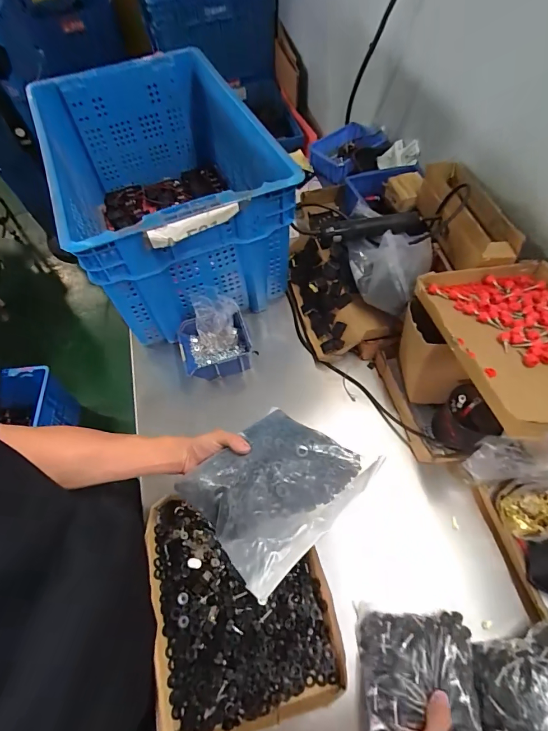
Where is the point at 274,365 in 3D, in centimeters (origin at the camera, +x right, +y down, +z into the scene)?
(0.1, -0.1, 101.6)

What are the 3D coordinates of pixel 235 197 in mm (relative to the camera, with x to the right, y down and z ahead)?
(-62, -268, 593)

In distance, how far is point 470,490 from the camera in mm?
637

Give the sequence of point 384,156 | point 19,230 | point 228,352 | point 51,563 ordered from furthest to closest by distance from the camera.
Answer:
point 19,230 > point 384,156 > point 228,352 > point 51,563

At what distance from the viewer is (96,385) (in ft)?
6.330

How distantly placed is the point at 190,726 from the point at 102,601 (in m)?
0.267

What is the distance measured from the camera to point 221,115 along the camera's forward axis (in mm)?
872

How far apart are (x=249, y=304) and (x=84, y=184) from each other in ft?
1.858

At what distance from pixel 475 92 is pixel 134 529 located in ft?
3.815

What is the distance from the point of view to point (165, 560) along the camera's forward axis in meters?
0.581

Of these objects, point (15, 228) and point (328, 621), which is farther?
point (15, 228)

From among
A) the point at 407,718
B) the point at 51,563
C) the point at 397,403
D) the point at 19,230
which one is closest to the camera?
the point at 51,563

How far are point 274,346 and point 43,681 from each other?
0.785 meters

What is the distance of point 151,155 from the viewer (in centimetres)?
99.9

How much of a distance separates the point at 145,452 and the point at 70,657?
0.239 meters

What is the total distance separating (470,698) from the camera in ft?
1.541

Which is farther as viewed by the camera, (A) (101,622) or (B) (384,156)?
(B) (384,156)

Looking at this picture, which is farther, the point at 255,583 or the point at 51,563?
the point at 255,583

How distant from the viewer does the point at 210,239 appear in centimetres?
65.2

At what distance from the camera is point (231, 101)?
0.787 m

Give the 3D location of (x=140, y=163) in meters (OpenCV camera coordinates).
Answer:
(-0.359, -0.542, 0.998)

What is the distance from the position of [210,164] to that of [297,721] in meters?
1.220

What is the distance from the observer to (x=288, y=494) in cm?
45.2
